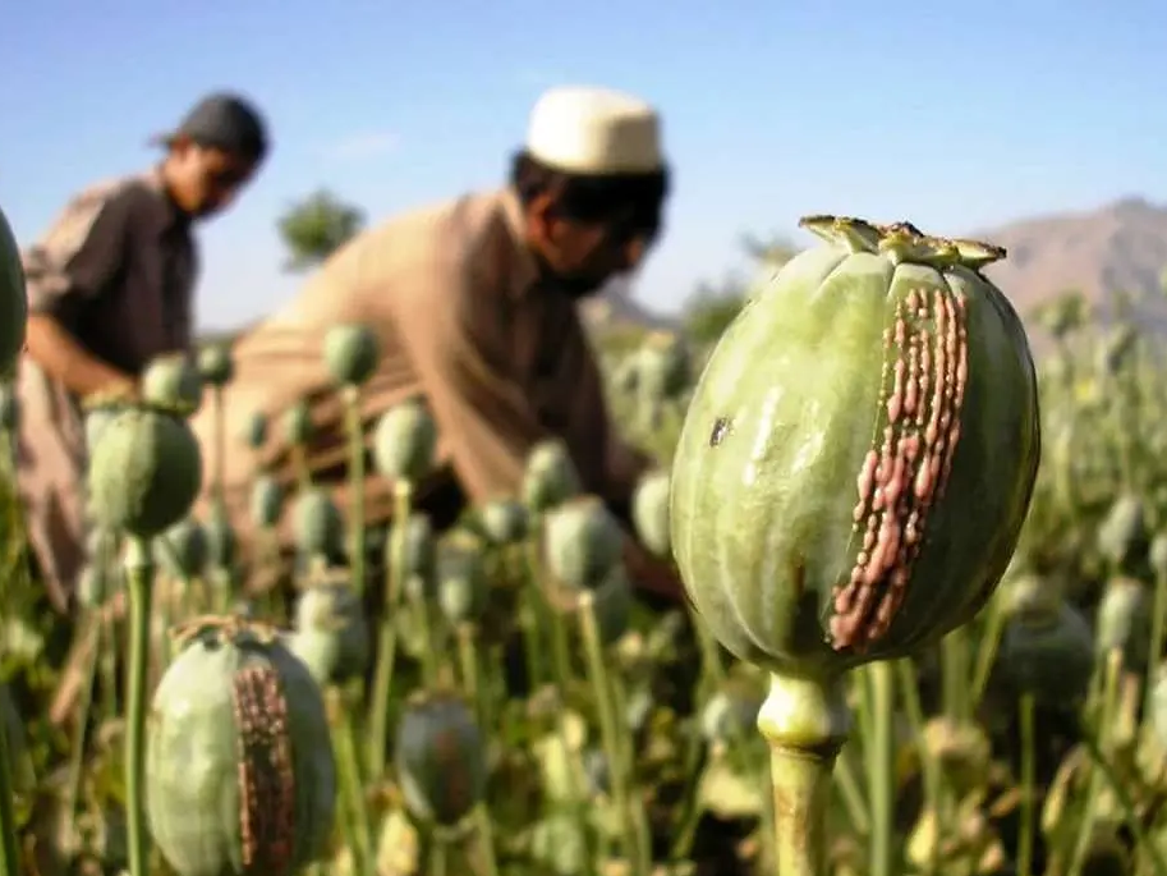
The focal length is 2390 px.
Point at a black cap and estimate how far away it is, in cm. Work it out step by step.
Position in the image: (225, 125)
Opposite edges: (184, 118), (266, 136)
Apparent span = √((266 − 184)² + (136 − 118)²) = 84 px
True span ≈ 15.1 cm
Depth = focal length × true span / apparent span = 2390 × 15.1 / 84 = 429.6 cm
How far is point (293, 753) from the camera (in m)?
2.230
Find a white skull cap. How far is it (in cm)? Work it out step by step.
Position in the image: (595, 132)
Opposite edges: (531, 123), (661, 143)
Apparent span = √((661 − 531)² + (143 − 123)²) = 132 px
True span ≈ 21.6 cm
Depth = focal length × true span / apparent span = 2390 × 21.6 / 132 = 391.1 cm
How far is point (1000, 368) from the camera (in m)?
1.919
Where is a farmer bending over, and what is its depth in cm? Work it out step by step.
Position in the image: (113, 310)
Opposite edges: (44, 582), (205, 99)
Apparent span = √((205 − 44)² + (582 − 99)²) = 509 px
True span ≈ 89.6 cm
Depth = focal length × true span / apparent span = 2390 × 89.6 / 509 = 420.7 cm
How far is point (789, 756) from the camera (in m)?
1.960
